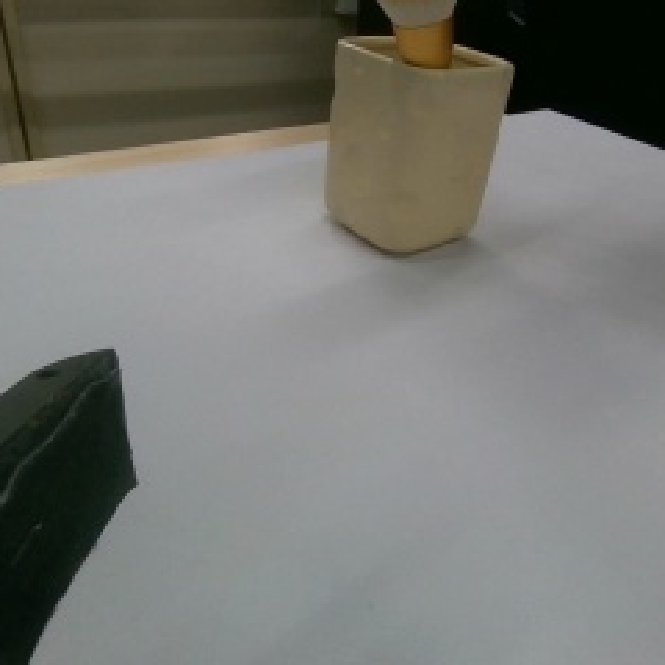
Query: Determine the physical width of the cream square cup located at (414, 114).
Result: The true width of the cream square cup located at (414, 114) is 0.096 m.
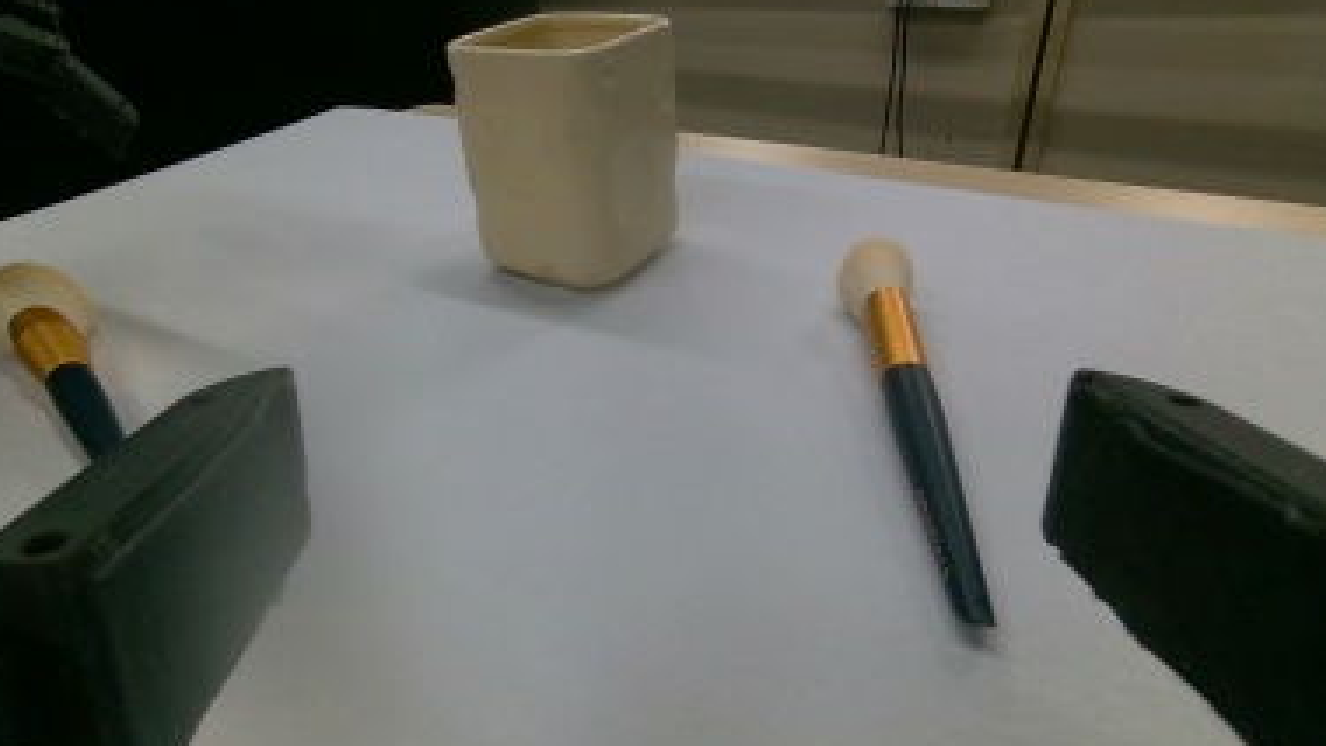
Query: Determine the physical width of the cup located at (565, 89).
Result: The true width of the cup located at (565, 89) is 0.096 m.
